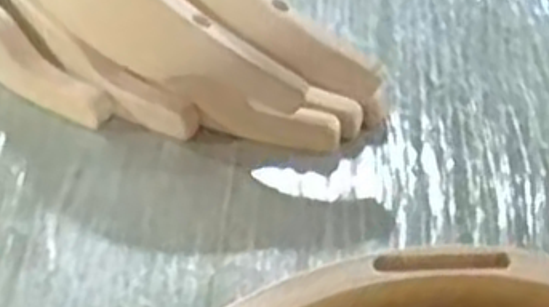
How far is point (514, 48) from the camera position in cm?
101.5

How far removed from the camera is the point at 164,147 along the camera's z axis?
2.897 ft

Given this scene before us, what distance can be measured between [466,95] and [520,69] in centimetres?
7.0

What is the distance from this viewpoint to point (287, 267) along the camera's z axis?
30.99 inches

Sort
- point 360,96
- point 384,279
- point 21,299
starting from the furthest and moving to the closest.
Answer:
1. point 360,96
2. point 21,299
3. point 384,279

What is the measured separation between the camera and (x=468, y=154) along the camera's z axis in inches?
35.07

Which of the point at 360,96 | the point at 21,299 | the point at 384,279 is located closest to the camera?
the point at 384,279

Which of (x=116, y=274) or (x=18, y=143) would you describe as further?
(x=18, y=143)

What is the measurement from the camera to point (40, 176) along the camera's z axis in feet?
2.839

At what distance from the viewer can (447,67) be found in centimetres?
98.2

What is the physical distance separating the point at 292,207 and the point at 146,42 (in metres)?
0.181

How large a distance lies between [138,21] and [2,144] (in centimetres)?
14.9

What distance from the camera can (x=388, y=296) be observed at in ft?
2.105

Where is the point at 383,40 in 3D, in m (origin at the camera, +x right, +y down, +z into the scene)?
(0.105, -0.110, 1.017)

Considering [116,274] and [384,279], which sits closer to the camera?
[384,279]

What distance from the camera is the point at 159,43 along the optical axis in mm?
866

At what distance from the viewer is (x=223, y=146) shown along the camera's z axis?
35.38 inches

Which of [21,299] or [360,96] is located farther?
[360,96]

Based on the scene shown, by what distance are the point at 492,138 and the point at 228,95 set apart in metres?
0.232

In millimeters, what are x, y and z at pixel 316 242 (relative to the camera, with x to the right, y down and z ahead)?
(32, 67, 807)

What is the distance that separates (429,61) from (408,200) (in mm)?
185

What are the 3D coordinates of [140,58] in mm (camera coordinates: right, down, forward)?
(-108, -78, 881)

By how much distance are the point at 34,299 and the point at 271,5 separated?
28.1 centimetres
